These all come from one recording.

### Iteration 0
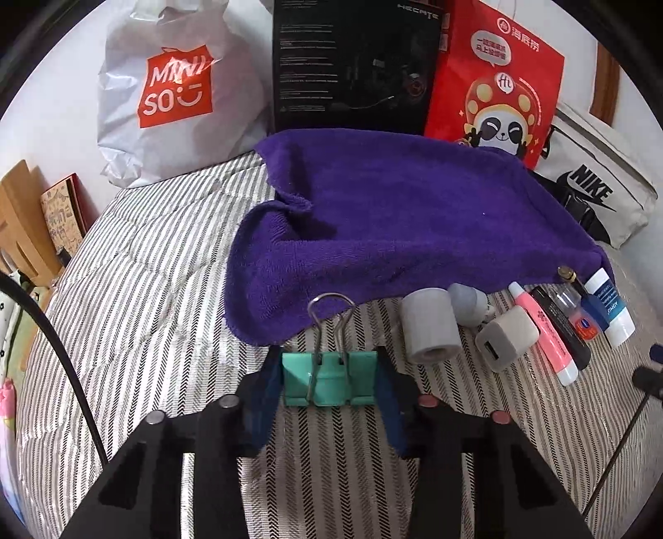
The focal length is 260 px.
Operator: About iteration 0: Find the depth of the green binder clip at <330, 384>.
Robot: about 4.2 in

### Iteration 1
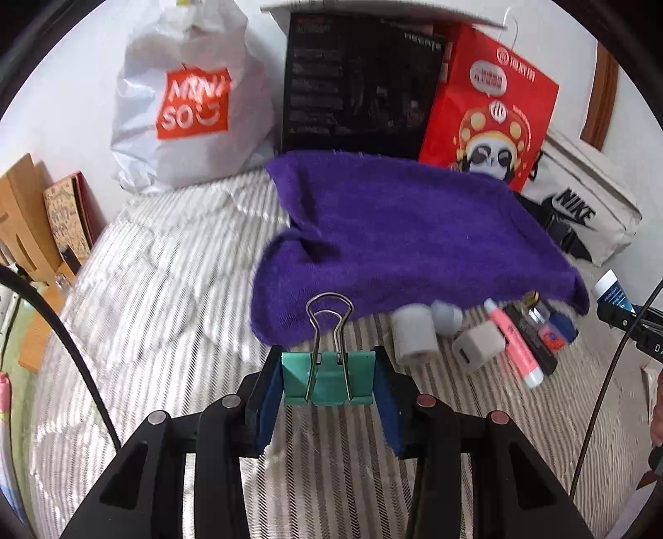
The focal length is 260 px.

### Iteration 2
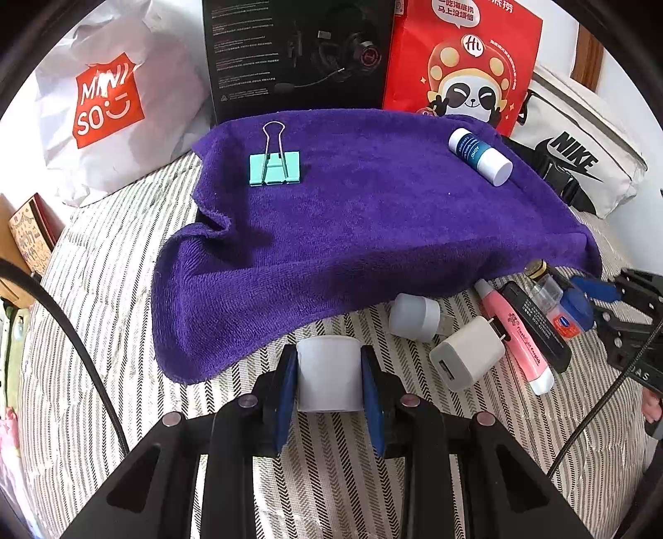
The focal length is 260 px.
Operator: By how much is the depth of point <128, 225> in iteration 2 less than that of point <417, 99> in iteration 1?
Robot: 3.4 in
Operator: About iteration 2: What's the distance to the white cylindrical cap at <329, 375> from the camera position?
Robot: about 4.1 in

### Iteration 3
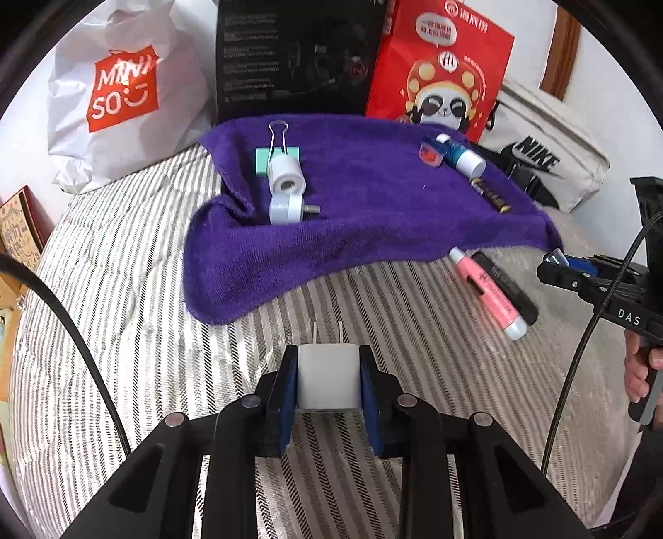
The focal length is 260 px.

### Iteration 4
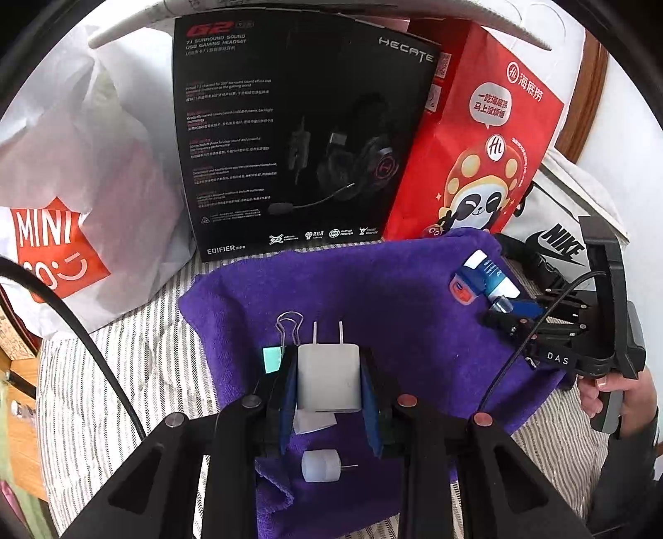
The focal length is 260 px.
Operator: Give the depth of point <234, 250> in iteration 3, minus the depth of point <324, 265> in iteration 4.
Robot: -3.8 in

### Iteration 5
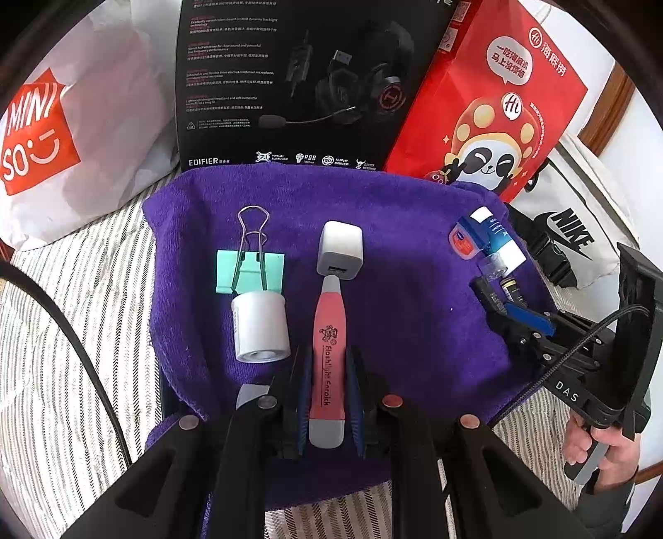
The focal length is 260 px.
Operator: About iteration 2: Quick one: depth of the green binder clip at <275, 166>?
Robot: about 7.3 in
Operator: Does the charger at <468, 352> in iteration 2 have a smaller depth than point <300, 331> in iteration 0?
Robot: yes
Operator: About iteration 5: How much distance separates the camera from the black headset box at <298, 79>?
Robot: about 5.9 in
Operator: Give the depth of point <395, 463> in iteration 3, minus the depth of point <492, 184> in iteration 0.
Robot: -6.3 in
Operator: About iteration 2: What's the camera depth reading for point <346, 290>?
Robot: about 4.8 in
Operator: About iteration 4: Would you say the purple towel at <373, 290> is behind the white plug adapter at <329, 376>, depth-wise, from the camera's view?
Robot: yes
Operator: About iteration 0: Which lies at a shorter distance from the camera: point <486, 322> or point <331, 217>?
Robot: point <486, 322>
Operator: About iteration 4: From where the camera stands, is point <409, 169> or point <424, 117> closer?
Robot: point <424, 117>
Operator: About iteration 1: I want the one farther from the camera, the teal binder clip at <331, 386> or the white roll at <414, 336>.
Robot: the white roll
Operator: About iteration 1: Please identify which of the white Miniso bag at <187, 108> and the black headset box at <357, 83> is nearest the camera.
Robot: the white Miniso bag
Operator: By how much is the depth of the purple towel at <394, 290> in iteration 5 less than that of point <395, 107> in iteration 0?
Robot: 3.2 in
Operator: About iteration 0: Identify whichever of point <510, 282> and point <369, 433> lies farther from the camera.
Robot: point <510, 282>
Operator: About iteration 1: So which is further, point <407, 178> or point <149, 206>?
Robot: point <407, 178>
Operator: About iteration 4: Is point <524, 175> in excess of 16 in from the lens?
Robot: no
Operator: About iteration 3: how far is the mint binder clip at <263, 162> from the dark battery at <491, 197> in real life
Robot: about 10.4 in
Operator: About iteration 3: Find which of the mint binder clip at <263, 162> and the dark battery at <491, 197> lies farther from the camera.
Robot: the dark battery
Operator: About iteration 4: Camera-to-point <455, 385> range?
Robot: about 7.6 in
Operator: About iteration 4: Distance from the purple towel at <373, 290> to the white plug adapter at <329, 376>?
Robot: about 6.0 in
